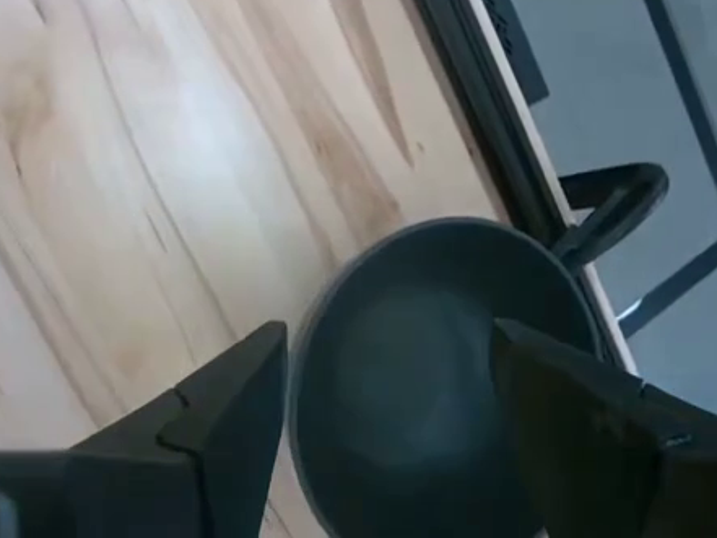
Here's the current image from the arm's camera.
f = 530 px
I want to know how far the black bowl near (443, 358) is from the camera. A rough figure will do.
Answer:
Maybe 275 mm.
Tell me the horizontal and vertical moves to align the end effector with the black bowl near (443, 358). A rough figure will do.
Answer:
I'd say 44 mm to the right and 95 mm down.
